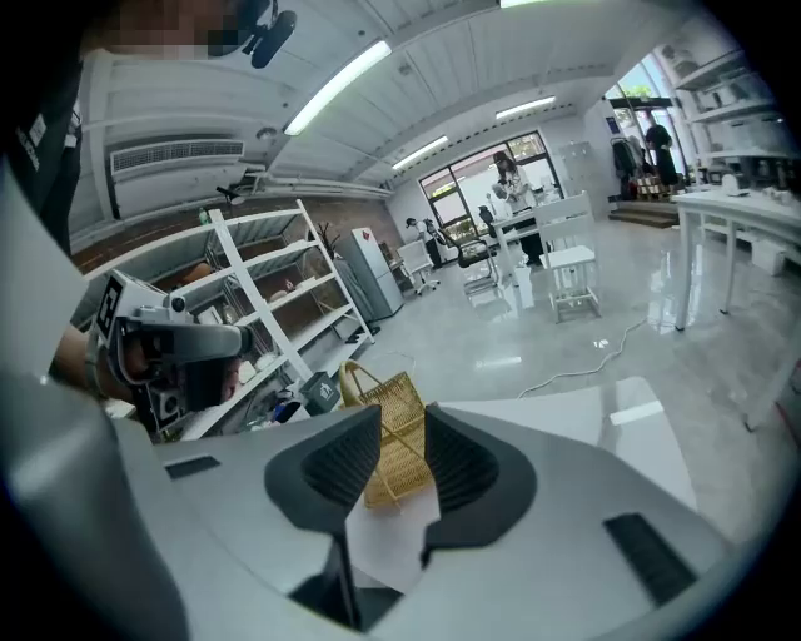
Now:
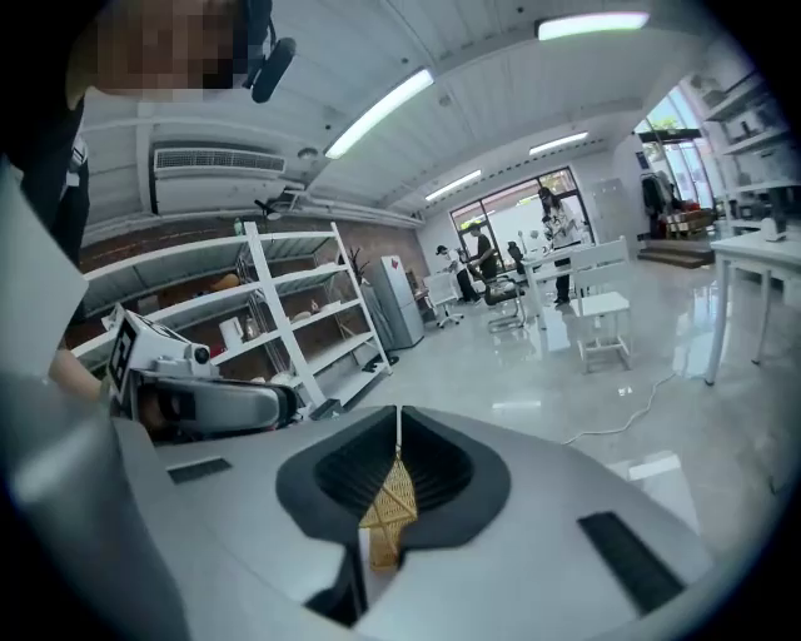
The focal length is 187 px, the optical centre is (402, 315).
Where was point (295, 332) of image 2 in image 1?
[274, 312]
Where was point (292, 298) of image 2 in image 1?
[266, 281]
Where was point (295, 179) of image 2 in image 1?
[256, 161]
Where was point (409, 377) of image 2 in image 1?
[392, 344]
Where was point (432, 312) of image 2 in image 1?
[409, 281]
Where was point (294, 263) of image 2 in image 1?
[264, 246]
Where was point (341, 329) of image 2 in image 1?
[319, 306]
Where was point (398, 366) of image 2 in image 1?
[380, 335]
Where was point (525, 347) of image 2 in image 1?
[500, 305]
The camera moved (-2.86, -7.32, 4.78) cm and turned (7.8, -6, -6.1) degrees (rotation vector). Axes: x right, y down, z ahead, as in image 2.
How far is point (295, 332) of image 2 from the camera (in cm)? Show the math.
Same point in image 1: (274, 312)
Lens distortion: too large to triangulate
Estimated depth ≈ 207.2 cm
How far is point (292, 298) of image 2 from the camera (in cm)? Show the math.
Same point in image 1: (266, 281)
Lens distortion: too large to triangulate
Estimated depth ≈ 208.8 cm
